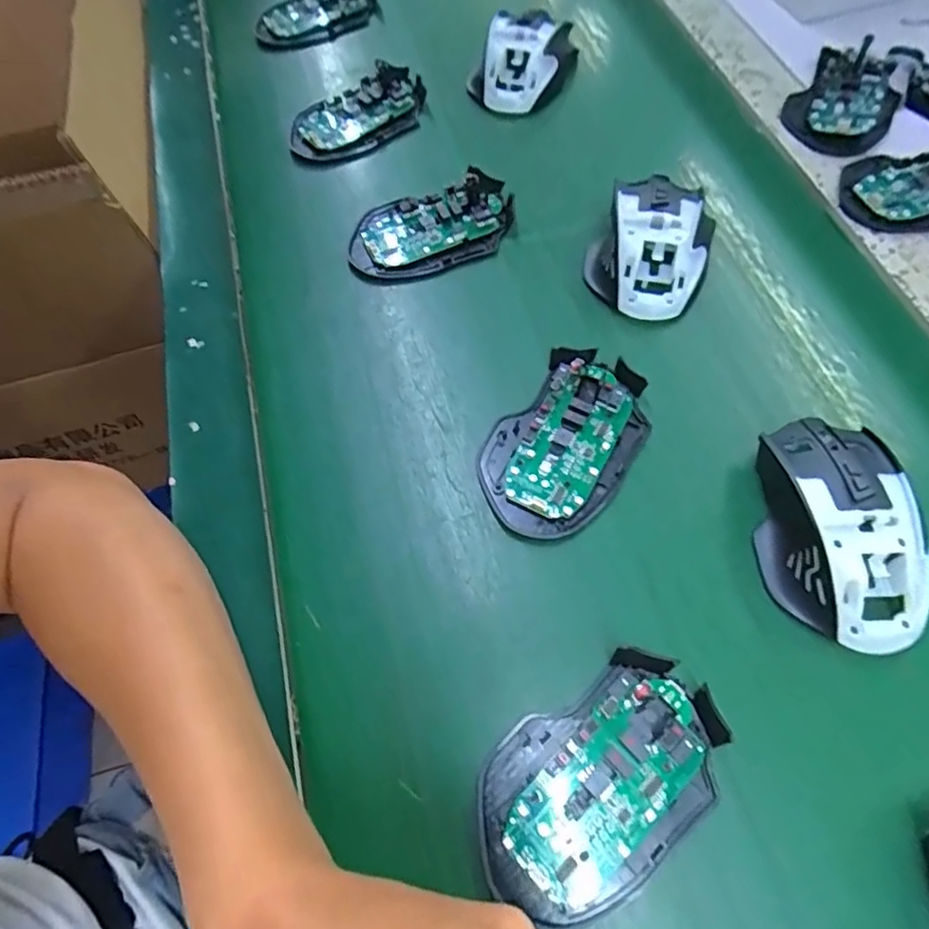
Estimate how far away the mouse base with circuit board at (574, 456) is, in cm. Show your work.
Edge pixels: (626, 365), (502, 527)
Real span ≈ 11.2 cm
Span in pixels = √((626 - 502)² + (527 - 365)²) = 204 px
Focal length ≈ 610 px
Distance = focal length × real span / span in pixels = 610 × 11.2 / 204 = 33.5 cm
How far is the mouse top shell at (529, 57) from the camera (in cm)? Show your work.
Edge pixels: (478, 66), (575, 66)
Real span ≈ 7.8 cm
Span in pixels = 575 - 478 = 97 px
Distance = focal length × real span / span in pixels = 610 × 7.8 / 97 = 49.1 cm
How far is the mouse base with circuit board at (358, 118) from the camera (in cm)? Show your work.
Edge pixels: (297, 157), (419, 75)
Real span ≈ 11.6 cm
Span in pixels = √((419 - 297)² + (157 - 75)²) = 147 px
Distance = focal length × real span / span in pixels = 610 × 11.6 / 147 = 48.1 cm
